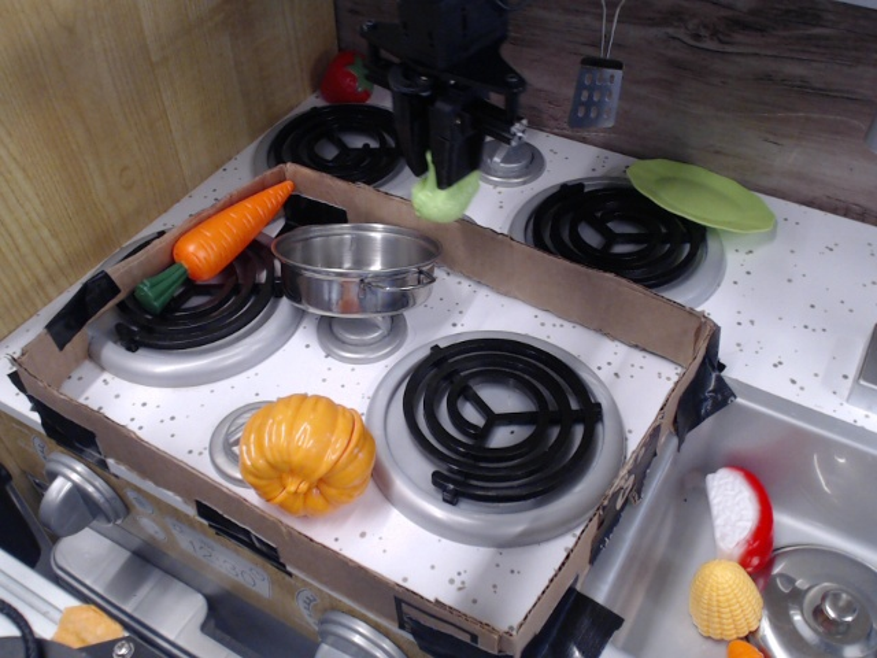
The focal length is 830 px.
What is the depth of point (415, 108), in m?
0.41
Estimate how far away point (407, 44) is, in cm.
38.5
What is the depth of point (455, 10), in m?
0.37
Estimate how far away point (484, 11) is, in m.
0.38
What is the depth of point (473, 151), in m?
0.42
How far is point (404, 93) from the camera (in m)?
0.40
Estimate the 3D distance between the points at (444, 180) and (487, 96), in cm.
4.7
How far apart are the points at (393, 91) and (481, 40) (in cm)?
4.9
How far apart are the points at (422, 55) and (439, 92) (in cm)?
2.3
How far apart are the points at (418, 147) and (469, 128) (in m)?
0.04
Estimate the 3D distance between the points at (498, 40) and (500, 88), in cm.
4.5
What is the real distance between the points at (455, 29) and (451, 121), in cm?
4.1
